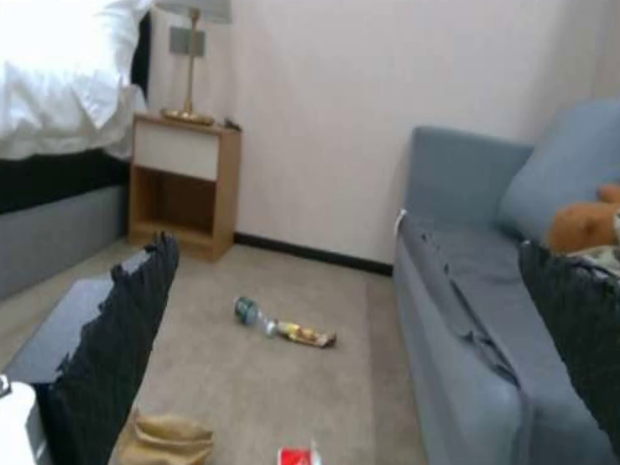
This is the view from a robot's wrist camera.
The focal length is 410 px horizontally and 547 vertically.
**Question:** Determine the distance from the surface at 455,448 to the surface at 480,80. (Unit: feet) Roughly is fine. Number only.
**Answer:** 5

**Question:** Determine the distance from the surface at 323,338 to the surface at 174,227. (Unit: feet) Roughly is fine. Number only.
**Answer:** 3

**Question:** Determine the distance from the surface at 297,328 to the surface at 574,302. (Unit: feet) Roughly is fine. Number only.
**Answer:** 4

